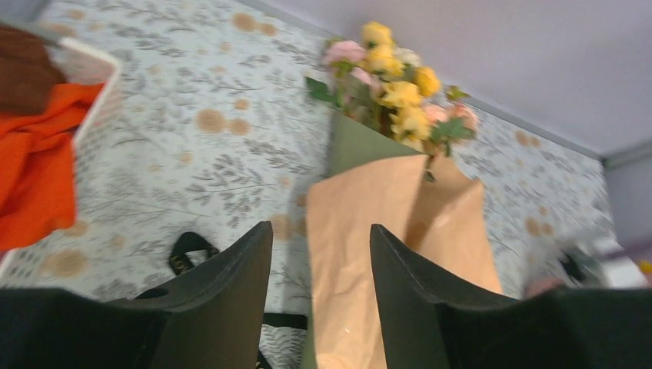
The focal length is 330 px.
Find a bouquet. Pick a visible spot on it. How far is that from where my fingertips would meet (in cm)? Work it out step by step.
Where the fingertips would meet: pixel (322, 229), depth ≈ 14.9 cm
Bouquet: pixel (381, 90), depth ≈ 53.5 cm
Forward = object depth − fingertip depth = 53.5 − 14.9 = 38.6 cm
Right of the fingertips ≈ 9.0 cm
Down from the fingertips ≈ -17.7 cm
Total distance = √(forward² + right² + down²) = √(38.6² + 9.0² + (-17.7)²) = 43.4 cm
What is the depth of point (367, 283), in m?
0.351
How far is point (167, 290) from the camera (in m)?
0.074
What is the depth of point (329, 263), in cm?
36.5
